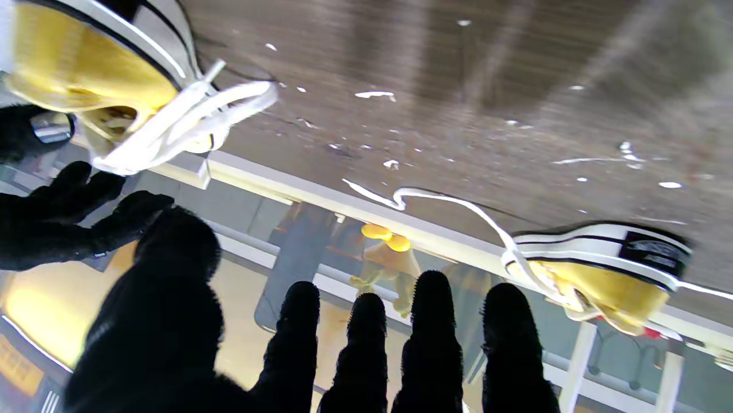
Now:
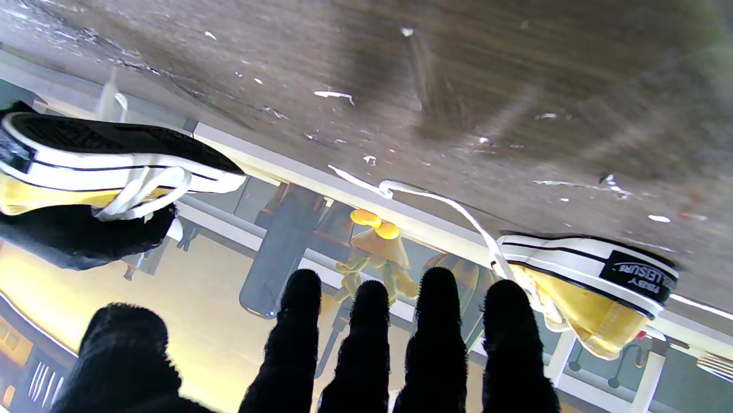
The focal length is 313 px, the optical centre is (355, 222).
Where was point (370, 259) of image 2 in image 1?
[383, 272]
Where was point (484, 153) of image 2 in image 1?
[511, 138]
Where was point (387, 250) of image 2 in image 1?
[399, 263]
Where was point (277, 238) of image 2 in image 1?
[290, 255]
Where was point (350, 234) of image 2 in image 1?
[362, 248]
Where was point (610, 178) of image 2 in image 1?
[626, 146]
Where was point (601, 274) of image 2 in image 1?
[619, 254]
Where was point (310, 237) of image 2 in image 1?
[322, 253]
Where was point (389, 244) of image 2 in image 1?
[400, 256]
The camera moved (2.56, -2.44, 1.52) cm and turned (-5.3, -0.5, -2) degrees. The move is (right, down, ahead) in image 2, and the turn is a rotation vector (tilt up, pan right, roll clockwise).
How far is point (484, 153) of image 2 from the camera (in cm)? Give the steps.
Same point in image 1: (511, 138)
Lens distortion: small
Corrected for the turn = (511, 138) rotated by (5.3, 0.5, 2) degrees = (522, 111)
Parallax in y = 111 - 153 = -42 px
Pixels from centre = 111 - 222 = -111 px
Depth = (focal length * move down - pixels from centre * move ahead) / parallax = (313 * (-2.44) - (-111) * 1.52) / (-42) = (-763.72 - (-168.72)) / (-42) = -595 / (-42) = 14.2 cm
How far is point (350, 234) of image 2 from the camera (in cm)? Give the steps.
Same point in image 1: (362, 248)
Lens distortion: small
Corrected for the turn = (362, 248) rotated by (5.3, 0.5, 2) degrees = (364, 219)
Parallax in y = 219 - 234 = -15 px
Pixels from centre = 219 - 222 = -3 px
Depth = (focal length * move down - pixels from centre * move ahead) / parallax = (313 * (-2.44) - (-3) * 1.52) / (-15) = (-763.72 - (-4.56)) / (-15) = -759.16 / (-15) = 50.6 cm
